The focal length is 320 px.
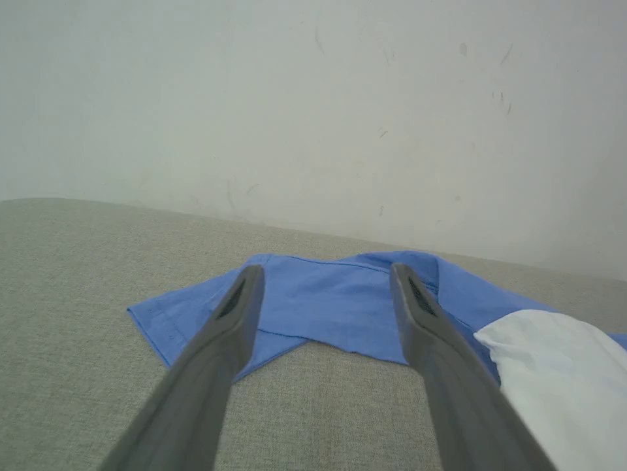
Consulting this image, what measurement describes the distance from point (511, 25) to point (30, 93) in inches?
28.28

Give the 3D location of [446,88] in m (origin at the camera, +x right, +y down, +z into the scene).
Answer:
(0.196, -0.217, 0.456)

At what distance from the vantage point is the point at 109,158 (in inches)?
21.69

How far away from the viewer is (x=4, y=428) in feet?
0.58

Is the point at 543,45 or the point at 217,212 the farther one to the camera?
the point at 217,212

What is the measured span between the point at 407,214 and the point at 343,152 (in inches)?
6.27

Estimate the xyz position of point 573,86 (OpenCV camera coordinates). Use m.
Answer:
(0.388, -0.223, 0.438)

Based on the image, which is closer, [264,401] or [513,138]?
[264,401]

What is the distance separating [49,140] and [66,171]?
53 millimetres

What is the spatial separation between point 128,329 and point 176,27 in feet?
1.36

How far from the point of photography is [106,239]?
351mm

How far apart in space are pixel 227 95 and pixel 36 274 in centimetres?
33.1

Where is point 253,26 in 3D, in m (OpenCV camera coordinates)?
(-0.083, -0.286, 0.439)

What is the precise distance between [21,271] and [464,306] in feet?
1.25

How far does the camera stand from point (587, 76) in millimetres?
429

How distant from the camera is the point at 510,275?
0.40 meters

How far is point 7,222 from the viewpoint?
371 mm

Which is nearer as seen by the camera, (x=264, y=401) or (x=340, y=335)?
(x=264, y=401)

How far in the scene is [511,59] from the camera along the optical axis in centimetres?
42.9

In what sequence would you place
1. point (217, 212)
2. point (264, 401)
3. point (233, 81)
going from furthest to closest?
point (217, 212) → point (233, 81) → point (264, 401)

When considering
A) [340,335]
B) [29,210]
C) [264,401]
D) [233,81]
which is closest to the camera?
[264,401]

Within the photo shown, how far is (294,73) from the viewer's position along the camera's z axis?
464mm

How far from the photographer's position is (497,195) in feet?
1.75
